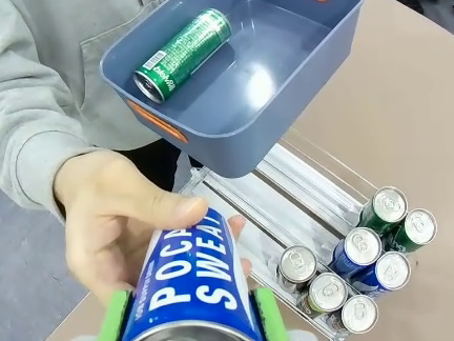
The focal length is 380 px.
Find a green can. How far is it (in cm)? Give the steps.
Location: (183, 54)
Edges: (170, 39), (197, 69)
Span in the image = √((197 - 170)² + (69 - 39)²) = 40 px
Actual span ≈ 4.9 cm
Distance from the camera = focal length · actual span / span in the image = 380 · 4.9 / 40 = 46.6 cm
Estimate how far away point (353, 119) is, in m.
0.678
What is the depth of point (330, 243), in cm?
60.0
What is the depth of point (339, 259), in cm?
49.7
